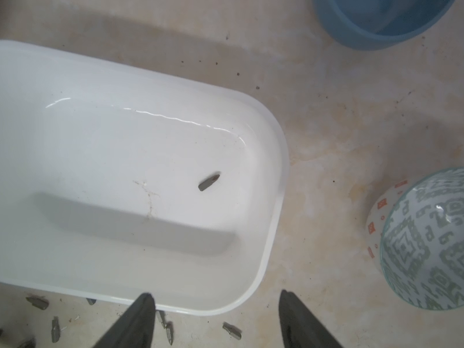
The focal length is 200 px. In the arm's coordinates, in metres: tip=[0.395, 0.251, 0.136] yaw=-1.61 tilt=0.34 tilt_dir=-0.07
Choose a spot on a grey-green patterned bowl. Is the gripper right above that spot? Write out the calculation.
Grey-green patterned bowl: pixel (440, 241)
Where the gripper would land: (217, 217)
Offset right in the picture: about 0.233 m
Offset up in the picture: about -0.017 m
Picture right, in the arm's axes = (cos(yaw), sin(yaw)) = (cos(-1.61), sin(-1.61)) = (-0.039, -0.999)
Picture up, in the arm's axes = (-sin(yaw), cos(yaw)) = (0.999, -0.039)
Move = offset right * picture right + offset up * picture up = 0.233 * (-0.039, -0.999) + (-0.017) * (0.999, -0.039) = (-0.026, -0.232) m
Goal = tip + move = (0.395, 0.251) + (-0.026, -0.232) = (0.369, 0.019) m
Length of the move = sqrt((-0.026)^2 + (-0.232)^2) = 0.233 m
Lined up (within 0.02 m)? 0.233 >= 0.02, so no
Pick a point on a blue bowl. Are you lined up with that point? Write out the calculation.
Blue bowl: pixel (380, 24)
Where the gripper would land: (217, 217)
Offset right in the picture: about 0.156 m
Offset up in the picture: about 0.181 m
Picture right, in the arm's axes = (cos(yaw), sin(yaw)) = (cos(-1.61), sin(-1.61)) = (-0.039, -0.999)
Picture up, in the arm's axes = (-sin(yaw), cos(yaw)) = (0.999, -0.039)
Move = offset right * picture right + offset up * picture up = 0.156 * (-0.039, -0.999) + 0.181 * (0.999, -0.039) = (0.175, -0.163) m
Goal = tip + move = (0.395, 0.251) + (0.175, -0.163) = (0.570, 0.088) m
Length of the move = sqrt(0.175^2 + (-0.163)^2) = 0.239 m
Lined up (within 0.02 m)? 0.239 >= 0.02, so no
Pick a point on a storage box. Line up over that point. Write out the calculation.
Storage box: pixel (3, 150)
Where the gripper would land: (217, 217)
Offset right in the picture: about -0.175 m
Offset up in the picture: about 0.064 m
Picture right, in the arm's axes = (cos(yaw), sin(yaw)) = (cos(-1.61), sin(-1.61)) = (-0.039, -0.999)
Picture up, in the arm's axes = (-sin(yaw), cos(yaw)) = (0.999, -0.039)
Move = offset right * picture right + offset up * picture up = -0.175 * (-0.039, -0.999) + 0.064 * (0.999, -0.039) = (0.071, 0.172) m
Goal = tip + move = (0.395, 0.251) + (0.071, 0.172) = (0.466, 0.423) m
Length of the move = sqrt(0.071^2 + 0.172^2) = 0.186 m
Lined up to begin with (within 0.02 m)? 0.186 >= 0.02, so no
